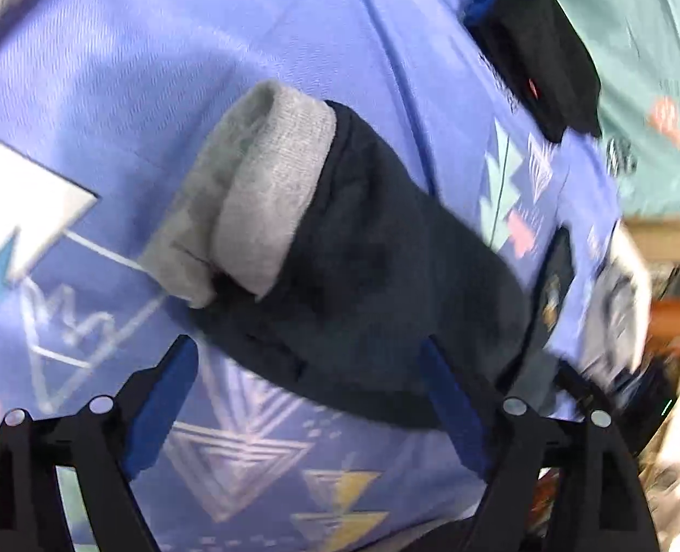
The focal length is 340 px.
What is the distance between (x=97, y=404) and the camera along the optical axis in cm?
6.3

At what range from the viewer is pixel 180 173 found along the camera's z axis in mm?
151

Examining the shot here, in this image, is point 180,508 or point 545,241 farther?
point 545,241

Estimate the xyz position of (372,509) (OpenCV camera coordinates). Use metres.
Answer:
(0.033, 0.202, 0.236)

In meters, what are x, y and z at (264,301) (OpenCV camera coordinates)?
(-0.034, 0.012, 0.151)

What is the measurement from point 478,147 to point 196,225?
0.30 meters

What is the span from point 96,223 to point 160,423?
0.11 meters

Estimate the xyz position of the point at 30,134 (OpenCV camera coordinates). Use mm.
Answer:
(-147, -65, 96)

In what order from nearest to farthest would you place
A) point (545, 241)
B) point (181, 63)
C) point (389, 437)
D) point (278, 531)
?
point (181, 63)
point (278, 531)
point (389, 437)
point (545, 241)

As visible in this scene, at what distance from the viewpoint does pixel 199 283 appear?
0.13 meters

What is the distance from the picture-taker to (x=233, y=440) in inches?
6.62

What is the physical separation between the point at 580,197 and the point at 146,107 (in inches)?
28.17

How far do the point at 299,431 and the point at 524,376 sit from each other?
0.31 metres

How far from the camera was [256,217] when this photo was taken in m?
0.12

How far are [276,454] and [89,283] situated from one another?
0.15 meters

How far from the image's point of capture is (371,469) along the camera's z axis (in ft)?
0.77

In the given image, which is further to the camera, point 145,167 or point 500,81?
point 500,81

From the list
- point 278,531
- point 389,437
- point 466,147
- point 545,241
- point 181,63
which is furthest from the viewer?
point 545,241

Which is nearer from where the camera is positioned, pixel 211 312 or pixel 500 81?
pixel 211 312

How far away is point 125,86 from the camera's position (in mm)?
124

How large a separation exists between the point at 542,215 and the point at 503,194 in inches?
5.46

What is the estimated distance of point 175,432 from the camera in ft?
0.48

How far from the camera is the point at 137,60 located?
12.5cm
